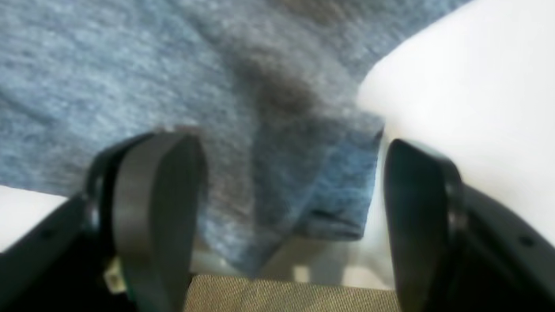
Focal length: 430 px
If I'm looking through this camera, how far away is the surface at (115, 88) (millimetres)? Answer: roughly 122 mm
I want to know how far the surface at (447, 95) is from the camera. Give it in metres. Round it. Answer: roughly 0.11 m
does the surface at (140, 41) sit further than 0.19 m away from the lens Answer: no
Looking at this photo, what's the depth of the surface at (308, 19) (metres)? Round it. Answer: roughly 0.12 m
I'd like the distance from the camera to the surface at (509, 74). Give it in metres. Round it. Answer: roughly 0.11 m
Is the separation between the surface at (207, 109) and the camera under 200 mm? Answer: yes
